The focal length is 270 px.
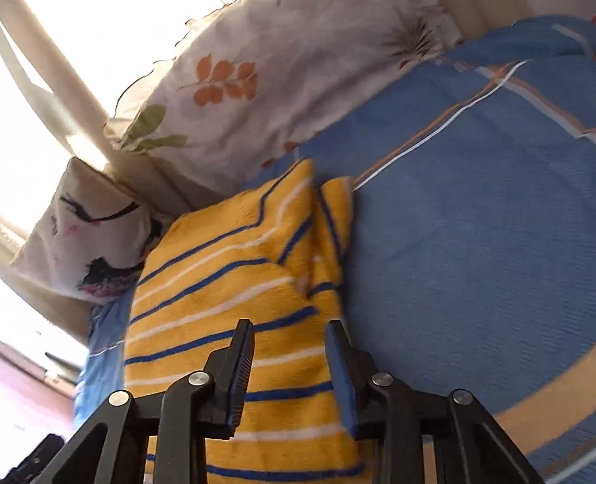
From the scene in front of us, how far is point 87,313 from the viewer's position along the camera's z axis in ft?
1.978

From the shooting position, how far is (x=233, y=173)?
15.22 inches

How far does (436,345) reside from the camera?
0.115 metres

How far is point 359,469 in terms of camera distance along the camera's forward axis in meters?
0.074

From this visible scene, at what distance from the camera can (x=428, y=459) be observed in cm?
8.2

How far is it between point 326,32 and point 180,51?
0.182 metres

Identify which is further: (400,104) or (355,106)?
(355,106)

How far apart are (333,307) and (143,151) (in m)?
0.353

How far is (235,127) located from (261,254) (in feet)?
0.730

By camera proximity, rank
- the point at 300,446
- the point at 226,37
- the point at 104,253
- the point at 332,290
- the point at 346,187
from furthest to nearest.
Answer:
1. the point at 104,253
2. the point at 226,37
3. the point at 346,187
4. the point at 332,290
5. the point at 300,446

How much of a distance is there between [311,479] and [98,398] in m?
0.504

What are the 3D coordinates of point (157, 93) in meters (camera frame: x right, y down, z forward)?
(-0.173, -0.188, 0.270)

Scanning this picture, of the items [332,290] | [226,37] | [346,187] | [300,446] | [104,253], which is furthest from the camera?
[104,253]

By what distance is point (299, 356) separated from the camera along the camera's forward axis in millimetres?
116

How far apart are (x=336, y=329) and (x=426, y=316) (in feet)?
0.185

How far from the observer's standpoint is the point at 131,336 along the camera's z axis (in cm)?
21.0

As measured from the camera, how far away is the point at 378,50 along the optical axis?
0.258 meters

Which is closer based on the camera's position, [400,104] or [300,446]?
[300,446]

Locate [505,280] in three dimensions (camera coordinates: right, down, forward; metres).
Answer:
(0.105, 0.018, 0.107)

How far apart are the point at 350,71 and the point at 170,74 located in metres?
0.218

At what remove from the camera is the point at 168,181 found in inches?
17.07

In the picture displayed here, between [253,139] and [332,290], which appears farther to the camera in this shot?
[253,139]

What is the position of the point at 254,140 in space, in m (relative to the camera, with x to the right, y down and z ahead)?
(-0.057, -0.135, 0.339)
